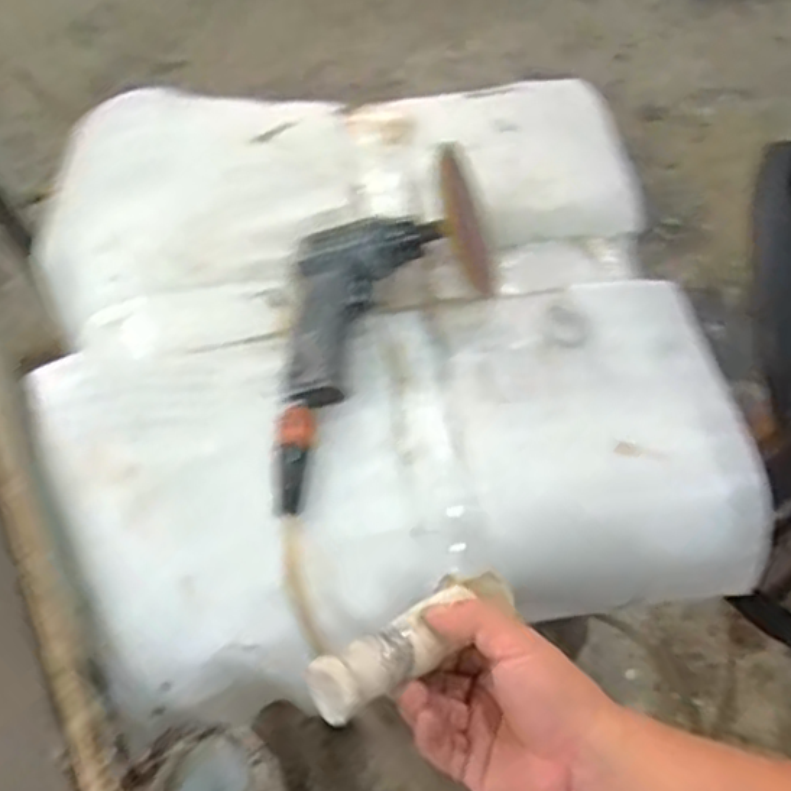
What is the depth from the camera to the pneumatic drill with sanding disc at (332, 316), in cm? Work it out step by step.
Edges: (450, 145), (279, 515)
True size parallel to the image plane ≈ 29.2 cm
Size in pixels = √((450 - 279)² + (515 - 145)²) = 408 px
Focal length ≈ 900 px
Distance from the camera = focal length × true size / size in pixels = 900 × 29.2 / 408 = 64.4 cm
